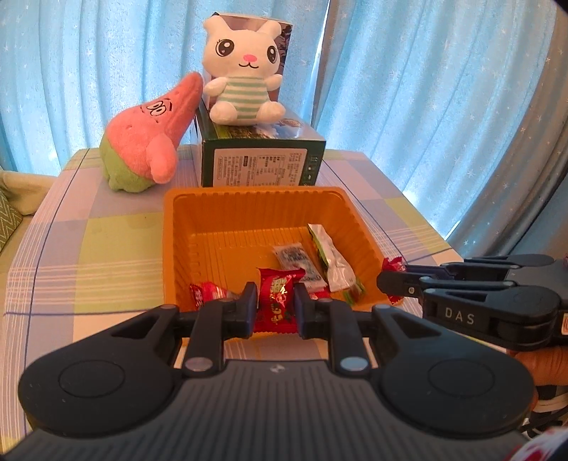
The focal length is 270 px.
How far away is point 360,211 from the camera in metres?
0.510

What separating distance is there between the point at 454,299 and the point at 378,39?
0.731 meters

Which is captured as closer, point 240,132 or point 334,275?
point 334,275

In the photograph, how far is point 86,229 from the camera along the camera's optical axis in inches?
13.36

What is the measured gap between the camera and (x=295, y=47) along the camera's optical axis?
517 millimetres

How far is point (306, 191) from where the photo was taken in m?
0.396

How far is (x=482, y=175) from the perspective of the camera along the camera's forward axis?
30.54 inches

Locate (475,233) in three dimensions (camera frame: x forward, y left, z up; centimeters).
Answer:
(104.7, -98.3, -4.7)

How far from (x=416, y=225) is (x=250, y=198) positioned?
36.8cm

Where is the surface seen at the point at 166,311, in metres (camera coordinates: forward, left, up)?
(0.089, 0.041, -0.032)

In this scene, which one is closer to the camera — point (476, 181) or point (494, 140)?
point (494, 140)

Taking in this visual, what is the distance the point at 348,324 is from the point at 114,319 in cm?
29.1

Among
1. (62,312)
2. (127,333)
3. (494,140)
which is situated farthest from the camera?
(494,140)

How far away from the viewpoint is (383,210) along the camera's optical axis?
532 millimetres

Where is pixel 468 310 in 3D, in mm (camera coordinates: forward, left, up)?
(105, -99, -44)

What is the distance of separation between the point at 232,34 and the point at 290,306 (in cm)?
37.4

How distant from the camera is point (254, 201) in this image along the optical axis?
37.6 cm

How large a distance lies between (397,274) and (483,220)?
3.978 feet

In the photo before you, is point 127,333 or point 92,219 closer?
point 127,333

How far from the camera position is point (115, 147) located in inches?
14.41

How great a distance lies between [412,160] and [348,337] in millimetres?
872

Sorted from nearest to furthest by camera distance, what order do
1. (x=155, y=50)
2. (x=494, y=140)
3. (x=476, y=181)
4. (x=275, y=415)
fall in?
(x=275, y=415) < (x=155, y=50) < (x=494, y=140) < (x=476, y=181)

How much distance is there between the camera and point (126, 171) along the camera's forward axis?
37.9 centimetres
